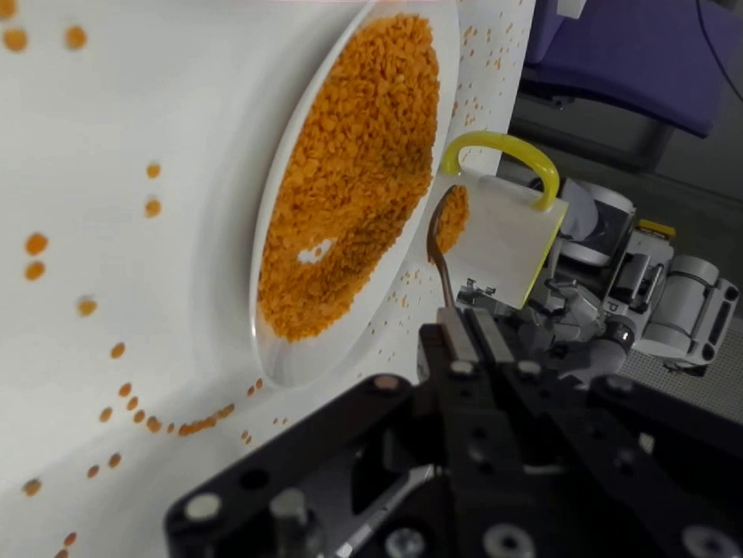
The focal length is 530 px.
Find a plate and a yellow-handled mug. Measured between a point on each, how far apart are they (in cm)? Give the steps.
Plate: pixel (296, 361), depth ≈ 24.8 cm
Yellow-handled mug: pixel (496, 256), depth ≈ 34.3 cm
Offset across the image ≈ 12.9 cm
Depth offset = 34.3 - 24.8 = 9.5 cm
Straight-line distance = √(offset across the image² + depth offset²) = √(12.9² + 9.5²) = 16.0 cm
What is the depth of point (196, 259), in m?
0.17
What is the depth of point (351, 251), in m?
0.26
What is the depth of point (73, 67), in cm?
10.4
